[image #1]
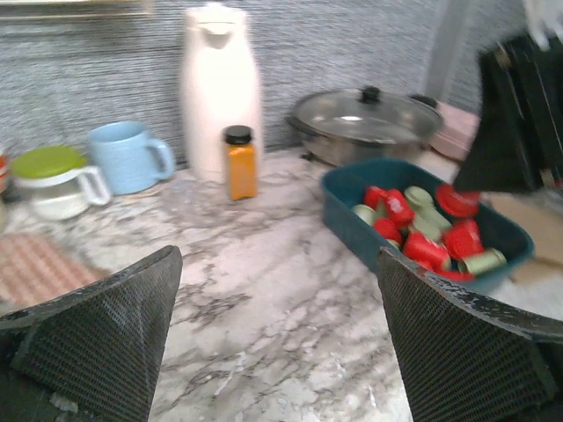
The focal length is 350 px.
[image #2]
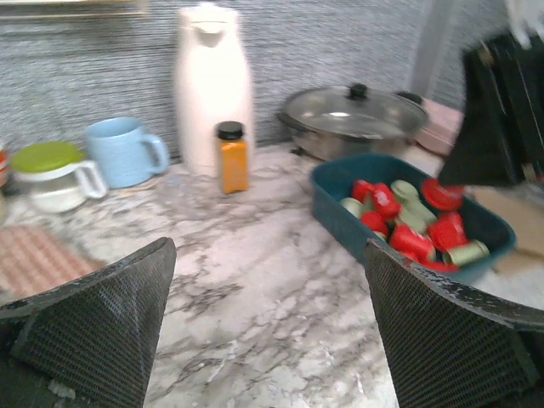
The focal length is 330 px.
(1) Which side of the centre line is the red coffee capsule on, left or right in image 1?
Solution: Right.
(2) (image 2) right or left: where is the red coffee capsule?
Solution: Right.
